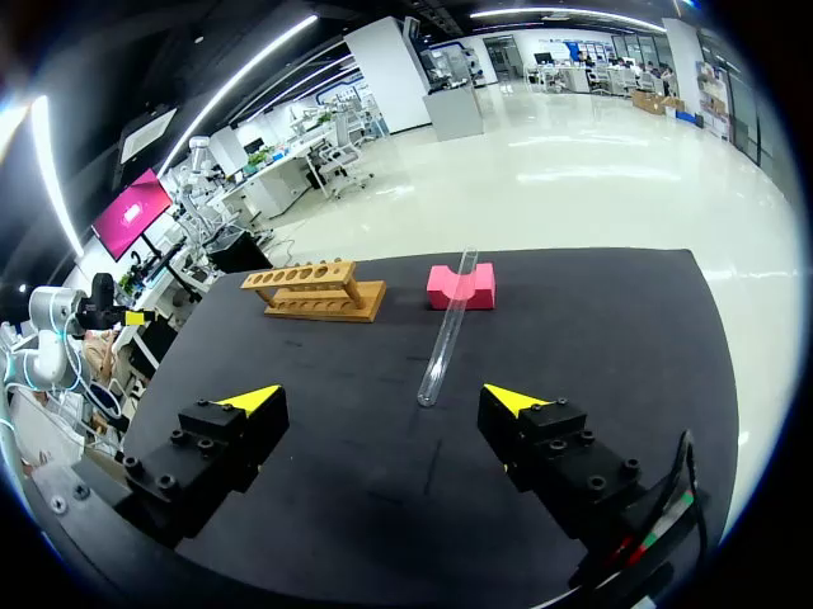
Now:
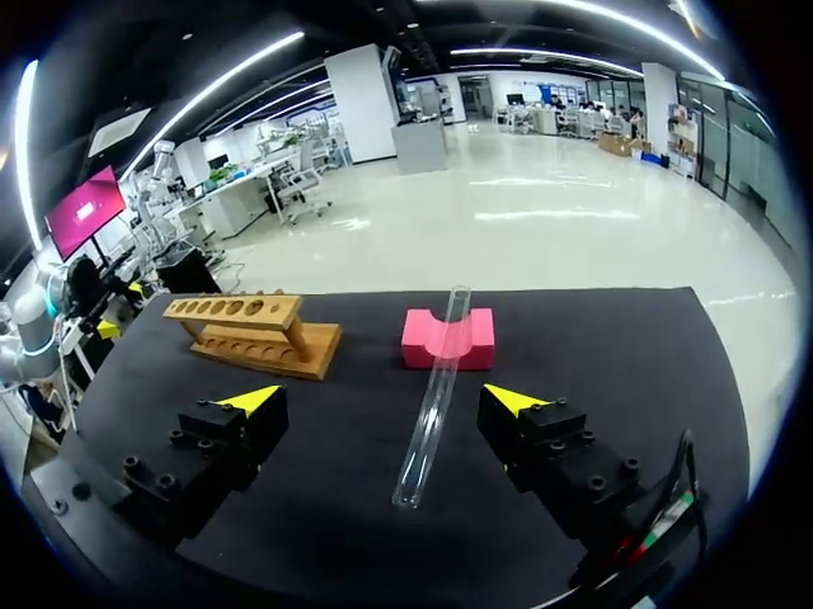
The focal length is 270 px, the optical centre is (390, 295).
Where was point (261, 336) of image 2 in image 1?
[324, 295]
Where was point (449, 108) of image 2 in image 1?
[478, 70]
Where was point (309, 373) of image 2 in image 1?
[363, 317]
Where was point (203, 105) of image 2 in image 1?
[229, 96]
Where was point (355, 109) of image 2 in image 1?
[383, 81]
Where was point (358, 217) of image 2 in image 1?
[401, 186]
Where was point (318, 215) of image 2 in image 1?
[361, 187]
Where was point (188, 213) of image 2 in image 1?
[231, 198]
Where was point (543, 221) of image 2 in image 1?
[579, 182]
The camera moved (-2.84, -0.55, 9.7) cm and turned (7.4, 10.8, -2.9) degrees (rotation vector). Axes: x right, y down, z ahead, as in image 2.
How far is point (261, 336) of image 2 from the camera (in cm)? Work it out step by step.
In image 1: (324, 295)
Lens distortion: too large to triangulate
Estimated depth ≈ 30.0 cm
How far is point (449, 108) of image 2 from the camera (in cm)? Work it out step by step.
In image 1: (478, 70)
Lens distortion: too large to triangulate
Estimated depth ≈ 497.7 cm
